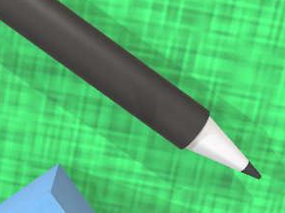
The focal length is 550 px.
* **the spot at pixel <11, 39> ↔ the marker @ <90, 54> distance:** 34 millimetres
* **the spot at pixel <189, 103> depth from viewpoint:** 190 millimetres
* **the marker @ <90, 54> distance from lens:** 183 millimetres
